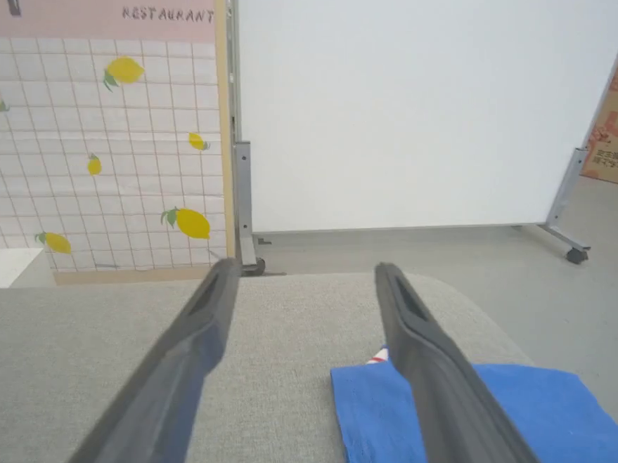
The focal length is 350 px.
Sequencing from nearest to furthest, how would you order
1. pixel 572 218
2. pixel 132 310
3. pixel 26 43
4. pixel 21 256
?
pixel 132 310 → pixel 26 43 → pixel 21 256 → pixel 572 218

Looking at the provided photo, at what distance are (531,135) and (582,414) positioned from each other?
38.76 inches

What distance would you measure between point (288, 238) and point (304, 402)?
838 mm

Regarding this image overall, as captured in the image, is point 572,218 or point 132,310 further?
point 572,218

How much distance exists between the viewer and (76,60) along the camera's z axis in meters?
0.608

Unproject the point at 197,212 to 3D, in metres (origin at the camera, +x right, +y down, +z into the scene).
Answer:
(-0.254, -0.043, 0.784)

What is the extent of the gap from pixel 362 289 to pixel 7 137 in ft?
2.428

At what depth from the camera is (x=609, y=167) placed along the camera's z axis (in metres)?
1.744

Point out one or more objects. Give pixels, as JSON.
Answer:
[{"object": "garment", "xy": [519, 421]}]

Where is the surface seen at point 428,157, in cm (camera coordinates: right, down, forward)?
(34.2, -21.3, 101.6)

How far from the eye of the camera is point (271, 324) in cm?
34.5

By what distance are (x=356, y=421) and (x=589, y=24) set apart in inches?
46.59

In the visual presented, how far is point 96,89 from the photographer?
2.086ft

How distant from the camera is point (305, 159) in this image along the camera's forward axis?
95.5cm

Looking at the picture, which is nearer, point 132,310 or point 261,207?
point 132,310

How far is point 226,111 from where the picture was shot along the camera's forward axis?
2.292ft

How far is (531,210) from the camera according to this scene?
3.836 feet

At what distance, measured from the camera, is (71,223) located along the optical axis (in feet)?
2.446
